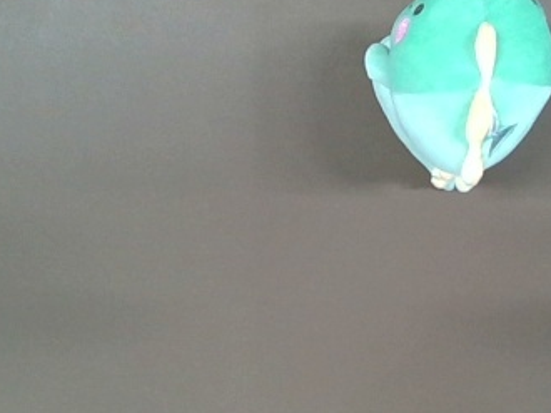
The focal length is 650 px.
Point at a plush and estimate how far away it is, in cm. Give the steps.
Location: (461, 72)
Edges: (407, 6), (525, 136)
Apparent span = √((525 - 407)² + (136 - 6)²) = 176 px
Real span ≈ 10.7 cm
Distance from the camera = focal length · real span / apparent span = 650 · 10.7 / 176 = 39.5 cm
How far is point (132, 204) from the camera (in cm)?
57.6
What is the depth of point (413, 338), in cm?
59.5
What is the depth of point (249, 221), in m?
0.58
